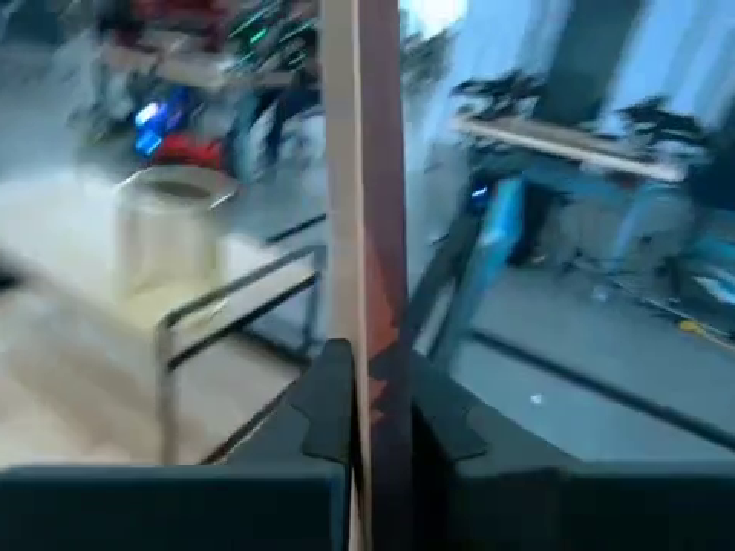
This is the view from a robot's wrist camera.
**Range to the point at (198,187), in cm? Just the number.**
39.6

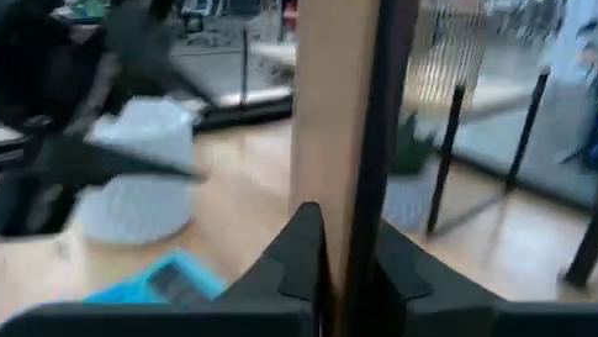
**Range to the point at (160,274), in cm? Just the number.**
37.1

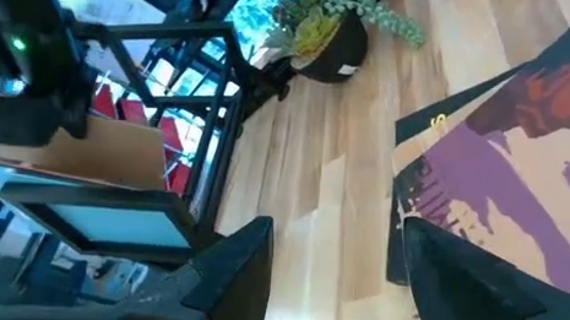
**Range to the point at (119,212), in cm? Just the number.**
43.6

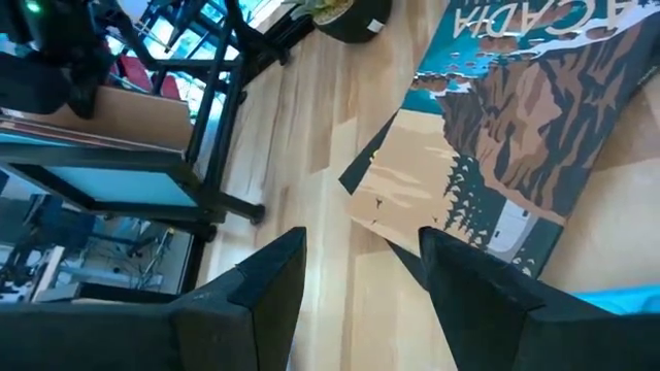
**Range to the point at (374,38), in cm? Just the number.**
42.3

